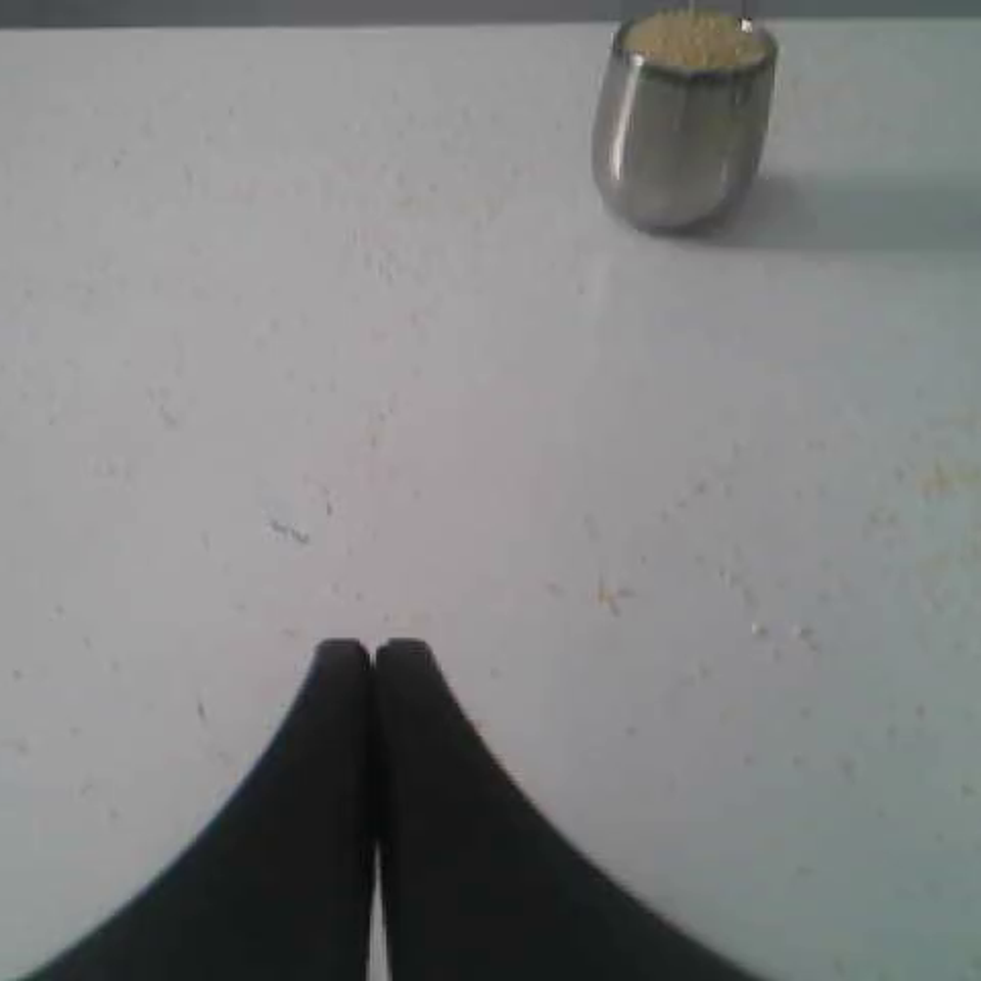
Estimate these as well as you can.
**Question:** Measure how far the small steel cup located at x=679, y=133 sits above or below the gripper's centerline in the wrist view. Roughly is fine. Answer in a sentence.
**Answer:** Go 5 cm up.

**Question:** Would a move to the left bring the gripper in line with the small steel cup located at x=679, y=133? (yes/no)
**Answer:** No

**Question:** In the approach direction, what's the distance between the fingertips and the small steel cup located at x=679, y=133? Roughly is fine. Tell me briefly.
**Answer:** Looks like 34 cm.

